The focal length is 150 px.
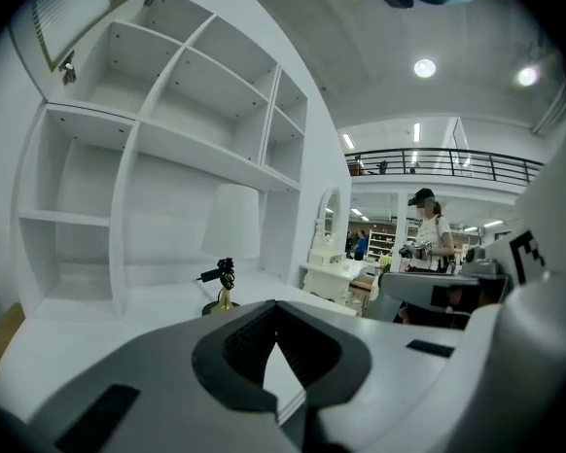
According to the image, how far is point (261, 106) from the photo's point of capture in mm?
548

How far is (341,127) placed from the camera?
415.2 centimetres

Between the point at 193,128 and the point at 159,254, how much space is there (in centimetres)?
57.0

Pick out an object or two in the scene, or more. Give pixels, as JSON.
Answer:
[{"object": "railed mezzanine", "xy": [449, 157]}]

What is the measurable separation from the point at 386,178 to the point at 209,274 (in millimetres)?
4665

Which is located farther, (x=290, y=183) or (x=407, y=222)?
(x=407, y=222)

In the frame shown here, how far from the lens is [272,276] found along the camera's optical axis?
32.85 inches

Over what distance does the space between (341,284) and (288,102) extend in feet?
4.642

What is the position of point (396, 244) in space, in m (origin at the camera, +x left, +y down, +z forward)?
(-3.019, 0.475, 3.386)

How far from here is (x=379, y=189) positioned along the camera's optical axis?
3711mm

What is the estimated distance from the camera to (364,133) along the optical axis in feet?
14.562

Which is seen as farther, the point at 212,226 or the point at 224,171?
the point at 224,171

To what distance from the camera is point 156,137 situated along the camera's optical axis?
0.299 metres

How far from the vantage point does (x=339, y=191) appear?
169.5 centimetres

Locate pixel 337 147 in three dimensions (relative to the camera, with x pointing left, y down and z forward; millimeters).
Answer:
(-776, -1106, 1853)

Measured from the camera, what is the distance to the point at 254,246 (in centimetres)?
36.2

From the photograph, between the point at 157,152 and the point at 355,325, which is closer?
the point at 355,325

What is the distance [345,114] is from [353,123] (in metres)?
0.428
